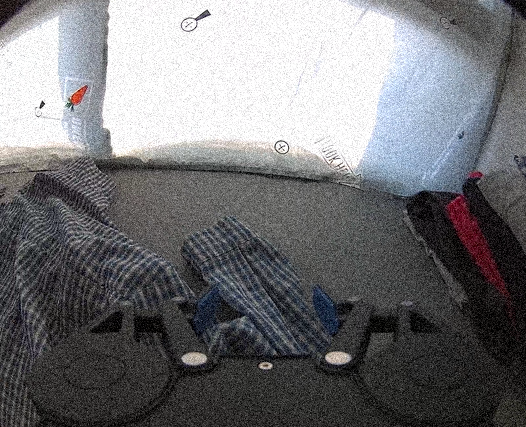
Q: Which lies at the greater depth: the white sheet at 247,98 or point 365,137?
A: point 365,137
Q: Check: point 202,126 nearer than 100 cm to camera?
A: yes
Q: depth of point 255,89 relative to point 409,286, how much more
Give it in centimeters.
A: 6.0 cm
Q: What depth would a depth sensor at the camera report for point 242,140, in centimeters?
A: 44.9 cm
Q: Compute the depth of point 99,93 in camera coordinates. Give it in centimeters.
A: 32.4 cm
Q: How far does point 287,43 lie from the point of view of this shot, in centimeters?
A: 31.7 cm
